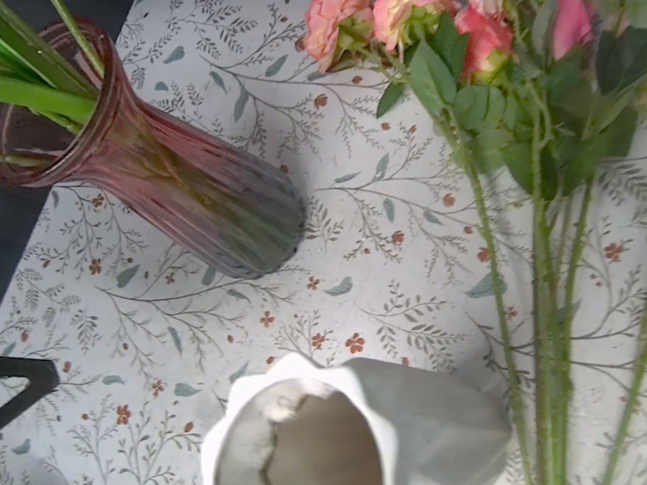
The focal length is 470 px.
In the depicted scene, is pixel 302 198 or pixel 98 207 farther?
pixel 98 207

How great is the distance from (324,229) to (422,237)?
0.315ft

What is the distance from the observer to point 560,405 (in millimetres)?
298

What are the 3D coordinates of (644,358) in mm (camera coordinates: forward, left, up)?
(287, -218, -74)

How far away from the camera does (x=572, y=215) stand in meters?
0.347

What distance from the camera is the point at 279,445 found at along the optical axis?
0.173 m

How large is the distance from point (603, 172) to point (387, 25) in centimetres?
21.6

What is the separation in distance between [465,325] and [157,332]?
1.028ft

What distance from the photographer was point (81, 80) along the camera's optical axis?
12.50 inches

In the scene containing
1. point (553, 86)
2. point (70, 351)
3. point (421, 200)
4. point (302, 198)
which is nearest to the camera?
point (553, 86)

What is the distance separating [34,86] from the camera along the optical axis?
0.296m

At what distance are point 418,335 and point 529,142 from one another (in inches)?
6.59

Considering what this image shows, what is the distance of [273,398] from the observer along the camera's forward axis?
16.3 centimetres

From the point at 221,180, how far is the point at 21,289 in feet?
1.273

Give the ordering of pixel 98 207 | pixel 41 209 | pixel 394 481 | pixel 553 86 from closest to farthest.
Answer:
pixel 394 481, pixel 553 86, pixel 98 207, pixel 41 209

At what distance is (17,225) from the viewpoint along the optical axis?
2.264ft

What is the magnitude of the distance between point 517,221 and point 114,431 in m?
0.430

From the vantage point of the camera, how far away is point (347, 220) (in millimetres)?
440

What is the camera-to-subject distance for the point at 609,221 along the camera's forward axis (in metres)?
0.333

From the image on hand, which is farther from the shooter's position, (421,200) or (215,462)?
(421,200)

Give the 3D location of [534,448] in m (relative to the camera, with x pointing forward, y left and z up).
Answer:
(0.313, -0.152, -0.140)

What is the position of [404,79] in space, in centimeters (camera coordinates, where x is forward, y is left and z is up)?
(43.4, -7.6, 13.8)
